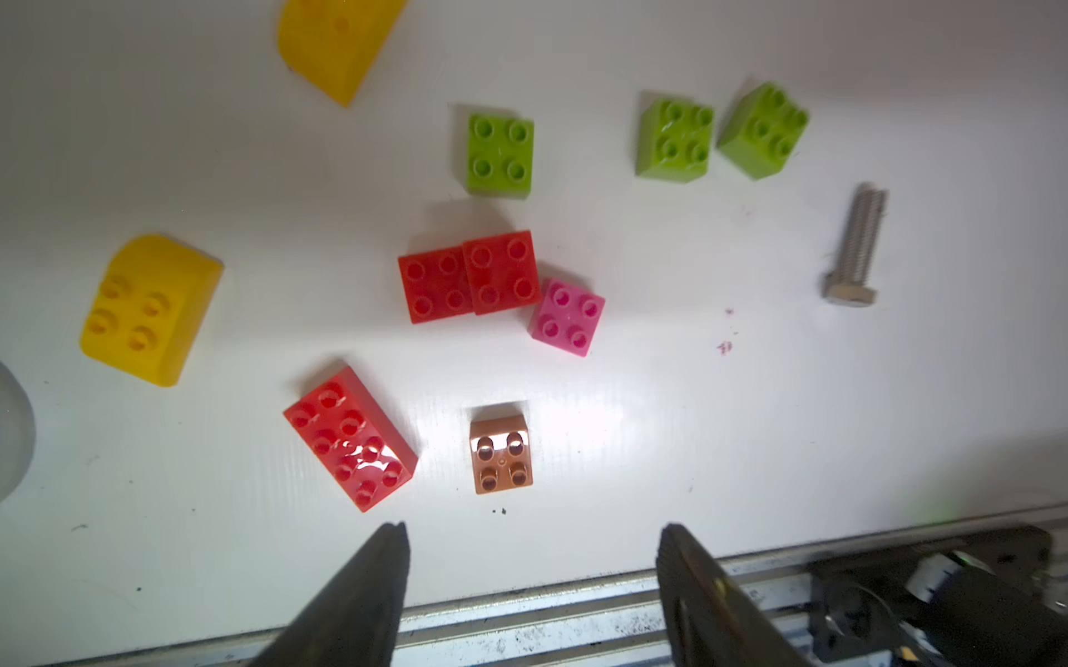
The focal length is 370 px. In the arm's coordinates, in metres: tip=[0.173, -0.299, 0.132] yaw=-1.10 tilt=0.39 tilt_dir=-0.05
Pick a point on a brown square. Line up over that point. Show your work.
Brown square: at (499, 456)
Going straight down, the gripper lands at: (492, 400)
Gap right in the picture ≈ 0.002 m
Gap up in the picture ≈ -0.026 m
Picture right, in the arm's axes = (cos(yaw), sin(yaw)) = (cos(-1.10), sin(-1.10)) = (0.454, -0.891)
Picture up, in the arm's axes = (-sin(yaw), cos(yaw)) = (0.891, 0.454)
Move = gap right × picture right + gap up × picture up = 0.002 × (0.454, -0.891) + (-0.026) × (0.891, 0.454) = (-0.022, -0.014) m
New position = tip + move = (0.173, -0.299) + (-0.022, -0.014) = (0.151, -0.313) m
Length of the move = √((-0.022)² + (-0.014)²) = 0.026 m
Lined up to begin with (within 0.02 m)? 0.026 ≥ 0.02, so no
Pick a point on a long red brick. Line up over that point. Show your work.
Long red brick: at (349, 439)
Going straight down, the gripper lands at: (492, 400)
Gap right in the picture ≈ -0.071 m
Gap up in the picture ≈ -0.010 m
Picture right, in the arm's axes = (cos(yaw), sin(yaw)) = (cos(-1.10), sin(-1.10)) = (0.454, -0.891)
Picture up, in the arm's axes = (-sin(yaw), cos(yaw)) = (0.891, 0.454)
Move = gap right × picture right + gap up × picture up = -0.071 × (0.454, -0.891) + (-0.010) × (0.891, 0.454) = (-0.041, 0.059) m
New position = tip + move = (0.173, -0.299) + (-0.041, 0.059) = (0.132, -0.240) m
Length of the move = √((-0.041)² + 0.059²) = 0.072 m
Lined up to begin with (within 0.02 m)? 0.072 ≥ 0.02, so no
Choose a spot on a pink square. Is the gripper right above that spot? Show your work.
Pink square: at (566, 315)
Going straight down, the gripper lands at: (492, 400)
Gap right in the picture ≈ 0.037 m
Gap up in the picture ≈ 0.045 m
Picture right, in the arm's axes = (cos(yaw), sin(yaw)) = (cos(-1.10), sin(-1.10)) = (0.454, -0.891)
Picture up, in the arm's axes = (-sin(yaw), cos(yaw)) = (0.891, 0.454)
Move = gap right × picture right + gap up × picture up = 0.037 × (0.454, -0.891) + 0.045 × (0.891, 0.454) = (0.057, -0.013) m
New position = tip + move = (0.173, -0.299) + (0.057, -0.013) = (0.230, -0.312) m
Length of the move = √(0.057² + (-0.013)²) = 0.058 m
Lined up (within 0.02 m)? 0.058 ≥ 0.02, so no
